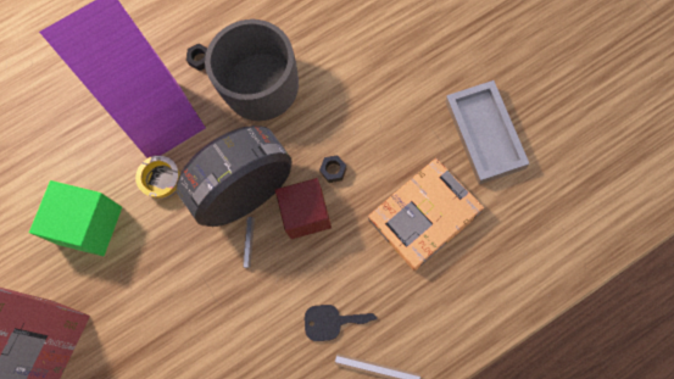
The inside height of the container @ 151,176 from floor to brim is 12mm.
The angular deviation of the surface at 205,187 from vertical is 60°.
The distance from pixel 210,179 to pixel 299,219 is 76mm.
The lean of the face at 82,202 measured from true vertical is 90°.
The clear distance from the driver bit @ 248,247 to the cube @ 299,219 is 24mm.
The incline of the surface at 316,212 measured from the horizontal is 0°.
